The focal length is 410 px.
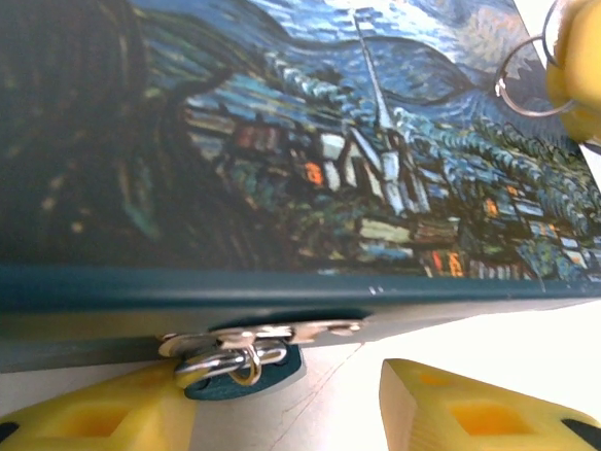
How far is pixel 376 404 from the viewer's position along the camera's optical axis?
13.3 centimetres

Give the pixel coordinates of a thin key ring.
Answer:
(502, 90)

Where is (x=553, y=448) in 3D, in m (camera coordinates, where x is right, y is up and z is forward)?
(0.036, -0.032, 0.059)

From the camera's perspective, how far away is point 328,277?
0.045m

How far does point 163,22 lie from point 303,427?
109mm

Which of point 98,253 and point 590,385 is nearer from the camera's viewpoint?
point 98,253

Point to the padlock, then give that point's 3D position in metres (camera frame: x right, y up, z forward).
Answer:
(270,380), at (-0.006, -0.033, 0.085)

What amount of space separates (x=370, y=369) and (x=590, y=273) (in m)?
0.076

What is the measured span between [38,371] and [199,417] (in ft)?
0.129

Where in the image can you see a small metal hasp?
[270,338]

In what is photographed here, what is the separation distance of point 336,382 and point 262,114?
4.06 inches

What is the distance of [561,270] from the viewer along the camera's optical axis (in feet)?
0.251

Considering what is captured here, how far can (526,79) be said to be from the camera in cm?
9.9

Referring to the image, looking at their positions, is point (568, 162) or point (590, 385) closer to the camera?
point (568, 162)

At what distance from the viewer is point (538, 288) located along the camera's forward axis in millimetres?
69

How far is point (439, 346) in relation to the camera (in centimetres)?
16.1

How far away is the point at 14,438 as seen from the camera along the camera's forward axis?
0.190 ft

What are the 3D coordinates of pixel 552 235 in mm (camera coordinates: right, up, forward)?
(48, -2, 79)

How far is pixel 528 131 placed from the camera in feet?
0.294

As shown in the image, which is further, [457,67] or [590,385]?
[590,385]
